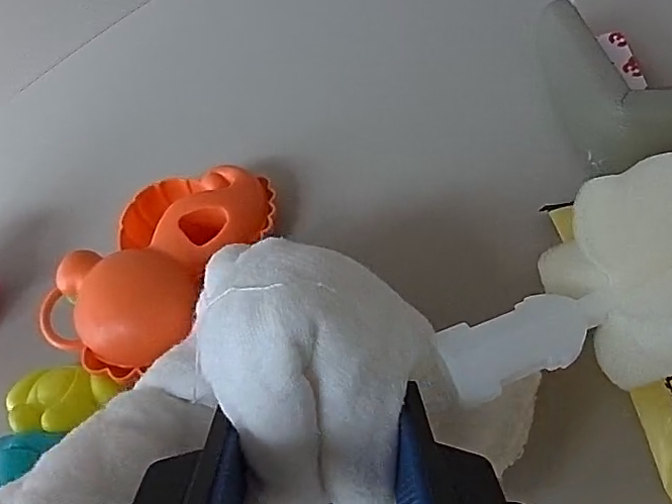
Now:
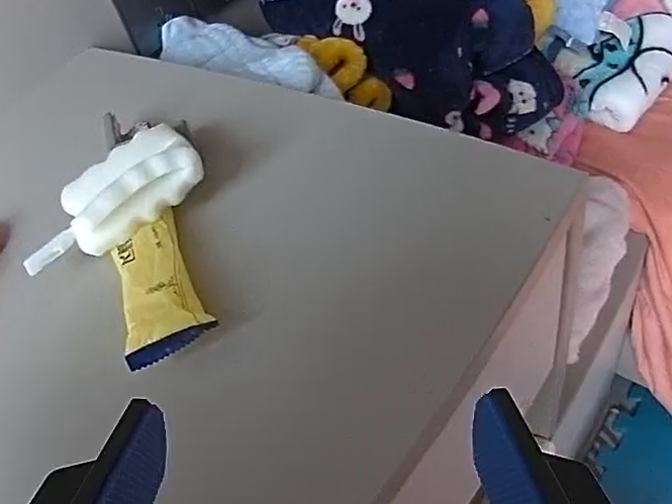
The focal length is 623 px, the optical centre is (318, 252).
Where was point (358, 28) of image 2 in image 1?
out of view
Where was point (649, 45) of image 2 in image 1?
out of view
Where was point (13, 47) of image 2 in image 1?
out of view
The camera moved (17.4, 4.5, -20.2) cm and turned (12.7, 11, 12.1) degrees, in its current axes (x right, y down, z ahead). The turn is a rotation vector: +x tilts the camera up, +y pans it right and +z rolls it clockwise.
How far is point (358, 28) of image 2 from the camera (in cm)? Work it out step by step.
In image 1: out of view, so can't triangulate
Depth ≈ 54.7 cm
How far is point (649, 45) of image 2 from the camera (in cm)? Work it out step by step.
In image 1: out of view, so can't triangulate
Depth ≈ 69.2 cm
